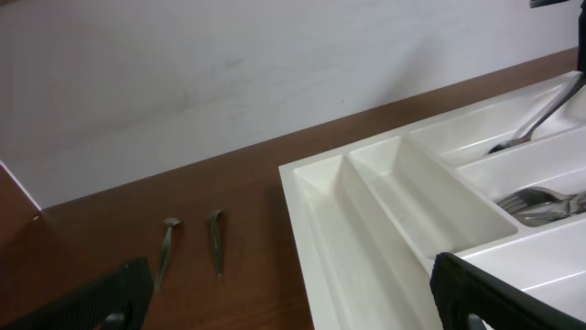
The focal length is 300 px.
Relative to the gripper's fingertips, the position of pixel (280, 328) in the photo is lower.
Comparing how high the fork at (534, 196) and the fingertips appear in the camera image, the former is higher.
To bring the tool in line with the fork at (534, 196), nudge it right.
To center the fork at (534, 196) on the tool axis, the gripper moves 0.242 m right and 0.086 m down.
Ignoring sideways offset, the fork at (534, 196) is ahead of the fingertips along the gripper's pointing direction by 0.182 m.
